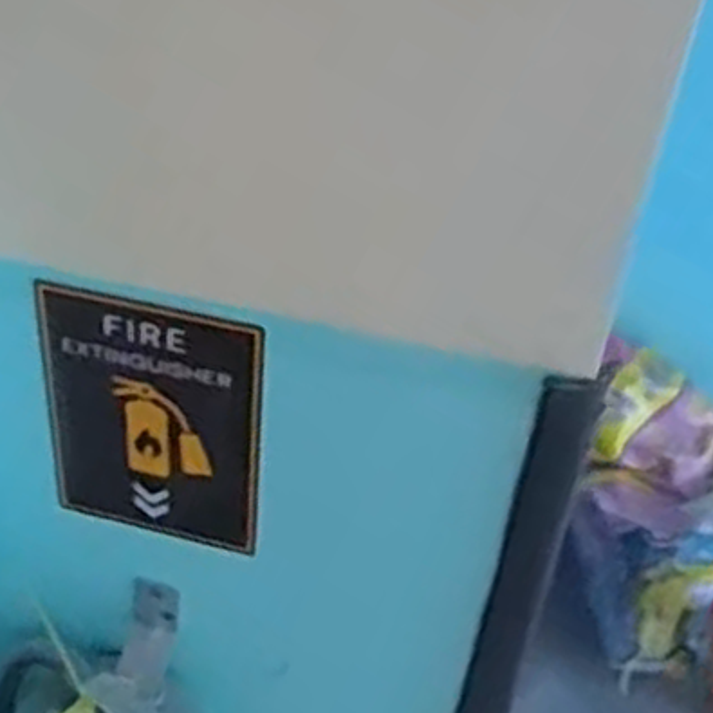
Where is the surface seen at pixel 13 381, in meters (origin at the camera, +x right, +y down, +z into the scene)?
(-0.211, 0.016, 0.726)

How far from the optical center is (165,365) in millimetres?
635

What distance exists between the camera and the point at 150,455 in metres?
0.689

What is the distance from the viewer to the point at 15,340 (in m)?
0.709

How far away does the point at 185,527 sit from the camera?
2.401 feet

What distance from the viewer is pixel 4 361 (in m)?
0.715

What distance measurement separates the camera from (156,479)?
0.700 m

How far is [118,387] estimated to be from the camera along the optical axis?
2.136 ft

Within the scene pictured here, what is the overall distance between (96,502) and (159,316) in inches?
6.54

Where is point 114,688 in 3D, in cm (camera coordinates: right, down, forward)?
(-15.1, 20.6, 75.3)

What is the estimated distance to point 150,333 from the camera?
0.625 meters

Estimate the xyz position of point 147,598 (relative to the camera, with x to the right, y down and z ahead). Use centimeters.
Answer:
(-13.8, 15.8, 79.3)

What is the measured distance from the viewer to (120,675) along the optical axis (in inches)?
30.09
